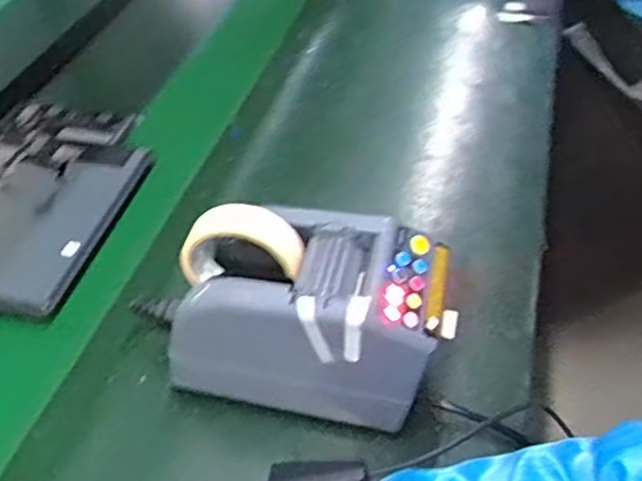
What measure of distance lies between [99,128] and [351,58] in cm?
38.2

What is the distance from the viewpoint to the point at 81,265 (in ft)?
2.166

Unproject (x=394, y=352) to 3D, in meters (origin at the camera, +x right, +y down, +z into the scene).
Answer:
(0.051, 0.078, 0.450)

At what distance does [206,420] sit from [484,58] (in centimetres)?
64.9

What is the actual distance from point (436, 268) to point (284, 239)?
0.116 metres

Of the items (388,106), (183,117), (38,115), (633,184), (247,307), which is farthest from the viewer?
(183,117)

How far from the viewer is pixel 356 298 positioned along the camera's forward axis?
453mm

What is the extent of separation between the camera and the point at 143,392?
22.09 inches

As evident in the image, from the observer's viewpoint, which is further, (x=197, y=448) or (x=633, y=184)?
(x=633, y=184)

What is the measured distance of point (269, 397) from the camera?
52.7cm

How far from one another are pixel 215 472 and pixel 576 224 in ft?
3.502

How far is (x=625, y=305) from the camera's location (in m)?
1.375

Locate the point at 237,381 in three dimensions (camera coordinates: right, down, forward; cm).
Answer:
(-6.7, 11.3, 52.1)

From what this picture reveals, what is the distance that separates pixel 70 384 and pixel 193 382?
115 millimetres

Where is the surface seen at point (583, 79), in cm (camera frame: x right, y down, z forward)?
(39.5, -24.1, 98.0)

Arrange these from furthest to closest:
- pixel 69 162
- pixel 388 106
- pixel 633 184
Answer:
pixel 633 184
pixel 388 106
pixel 69 162

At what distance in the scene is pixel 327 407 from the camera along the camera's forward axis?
518 millimetres

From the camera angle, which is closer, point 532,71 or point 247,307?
point 247,307

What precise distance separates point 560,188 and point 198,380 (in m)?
0.980

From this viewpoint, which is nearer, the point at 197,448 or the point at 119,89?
the point at 197,448

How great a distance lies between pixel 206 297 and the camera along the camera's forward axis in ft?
1.575

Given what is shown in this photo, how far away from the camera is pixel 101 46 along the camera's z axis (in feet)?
4.326

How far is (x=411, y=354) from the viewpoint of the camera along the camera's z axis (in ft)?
1.467
